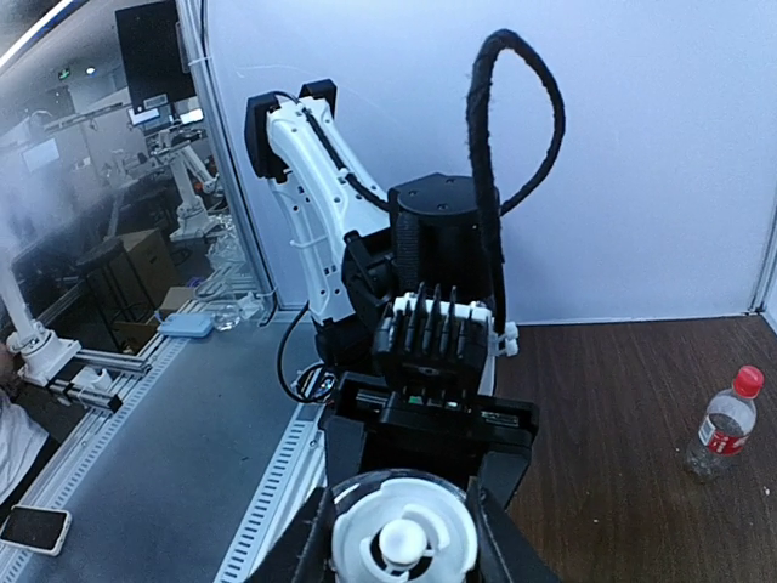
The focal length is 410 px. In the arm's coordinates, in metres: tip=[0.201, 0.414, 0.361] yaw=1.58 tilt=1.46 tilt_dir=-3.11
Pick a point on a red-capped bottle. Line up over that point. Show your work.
Red-capped bottle: at (730, 418)
Going straight down, the gripper lands at: (400, 509)
Error right in the picture ≈ 0.318 m
Error up in the picture ≈ 0.154 m
Picture right, in the arm's axes = (cos(yaw), sin(yaw)) = (cos(1.58), sin(1.58)) = (-0.009, 1.000)
Picture up, in the arm's axes = (-sin(yaw), cos(yaw)) = (-1.000, -0.009)
Move = error right × picture right + error up × picture up = 0.318 × (-0.009, 1.000) + 0.154 × (-1.000, -0.009) = (-0.157, 0.317) m
Goal = tip + move = (0.201, 0.414) + (-0.157, 0.317) = (0.044, 0.731) m
Distance to move = √((-0.157)² + 0.317²) = 0.354 m
Lined up before moving (within 0.02 m)? 0.354 ≥ 0.02, so no
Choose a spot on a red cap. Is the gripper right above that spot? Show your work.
Red cap: at (748, 381)
Going straight down, the gripper lands at: (400, 509)
Error right in the picture ≈ 0.324 m
Error up in the picture ≈ 0.158 m
Picture right, in the arm's axes = (cos(yaw), sin(yaw)) = (cos(1.58), sin(1.58)) = (-0.009, 1.000)
Picture up, in the arm's axes = (-sin(yaw), cos(yaw)) = (-1.000, -0.009)
Move = error right × picture right + error up × picture up = 0.324 × (-0.009, 1.000) + 0.158 × (-1.000, -0.009) = (-0.161, 0.323) m
Goal = tip + move = (0.201, 0.414) + (-0.161, 0.323) = (0.040, 0.737) m
Distance to move = √((-0.161)² + 0.323²) = 0.361 m
Lined up (within 0.02 m)? 0.361 ≥ 0.02, so no
